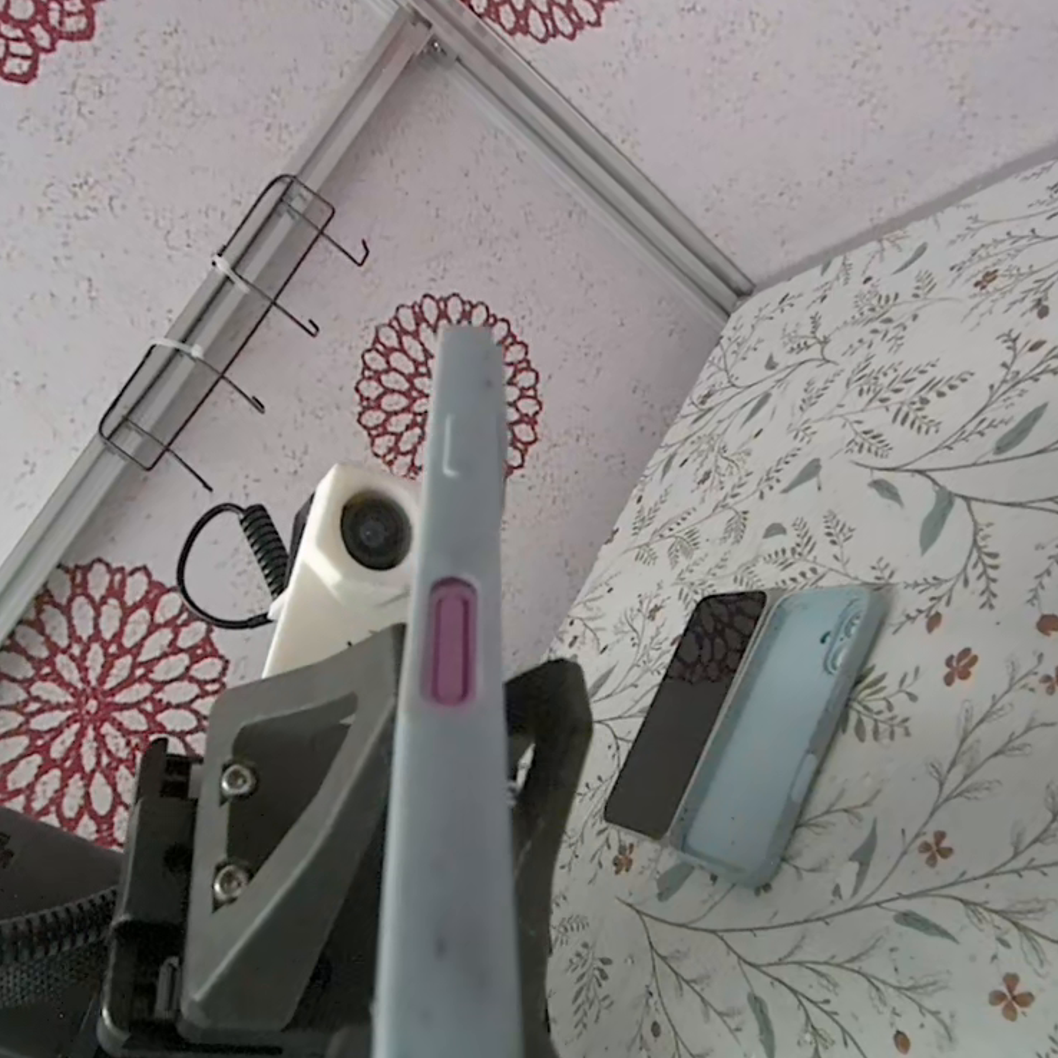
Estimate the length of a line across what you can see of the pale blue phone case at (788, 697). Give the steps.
Actual span ≈ 15.2 cm
Opposite edges: (715, 870), (835, 586)
Span in pixels = √((835 − 715)² + (870 − 586)²) = 308 px
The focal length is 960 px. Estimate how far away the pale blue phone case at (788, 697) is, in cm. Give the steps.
Depth = focal length × actual span / span in pixels = 960 × 15.2 / 308 = 47.4 cm
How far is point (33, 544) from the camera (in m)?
0.70
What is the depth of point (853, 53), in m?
0.65
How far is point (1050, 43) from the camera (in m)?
0.57
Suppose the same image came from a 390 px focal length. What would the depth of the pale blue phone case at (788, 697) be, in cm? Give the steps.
Depth = focal length × actual span / span in pixels = 390 × 15.2 / 308 = 19.2 cm
